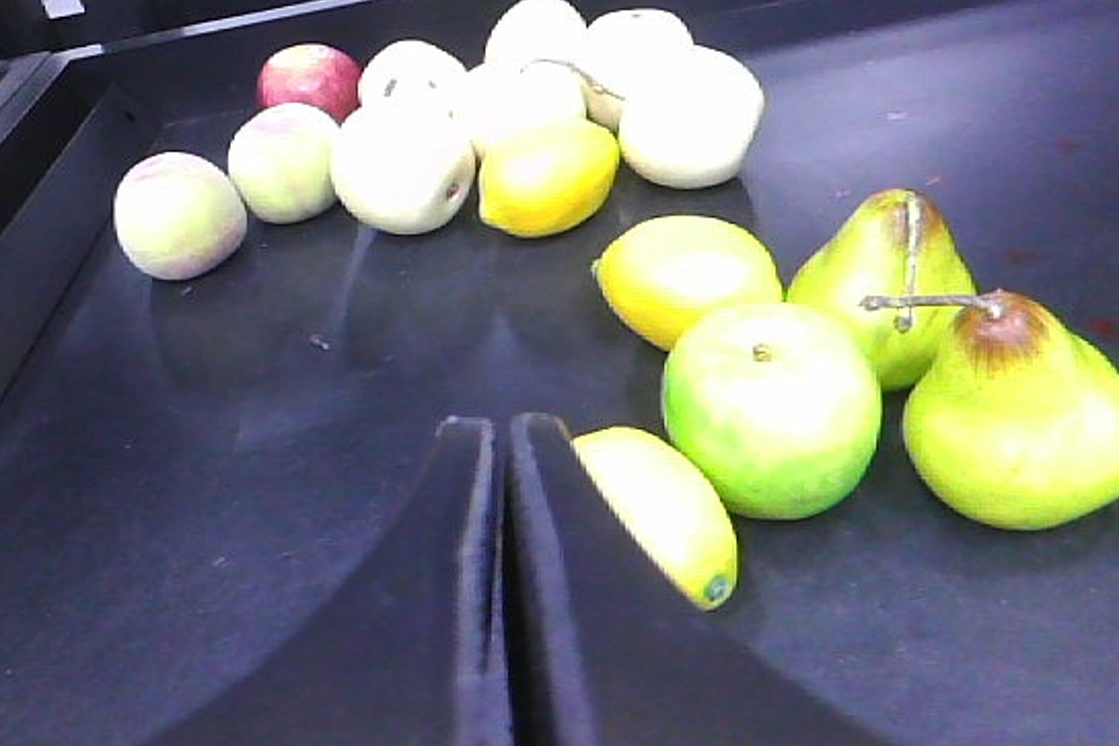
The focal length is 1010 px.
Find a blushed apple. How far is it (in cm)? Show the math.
Pixel: (179, 210)
Opposite edges: (148, 157), (205, 271)
Apparent size = √((205 - 148)² + (271 - 157)²) = 127 px
Real size ≈ 7.8 cm
Depth = focal length × real size / apparent size = 1010 × 7.8 / 127 = 62.0 cm
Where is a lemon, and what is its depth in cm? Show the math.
Pixel: (659, 496)
Opposite edges: (604, 430), (733, 584)
Apparent size = √((733 - 604)² + (584 - 430)²) = 201 px
Real size ≈ 7.0 cm
Depth = focal length × real size / apparent size = 1010 × 7.0 / 201 = 35.2 cm
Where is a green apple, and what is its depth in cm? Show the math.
Pixel: (770, 385)
Opposite edges: (663, 411), (879, 411)
Apparent size = 879 - 663 = 216 px
Real size ≈ 7.7 cm
Depth = focal length × real size / apparent size = 1010 × 7.7 / 216 = 36.0 cm
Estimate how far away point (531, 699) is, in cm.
8.8
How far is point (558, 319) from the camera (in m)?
0.53
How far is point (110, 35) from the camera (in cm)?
84.2
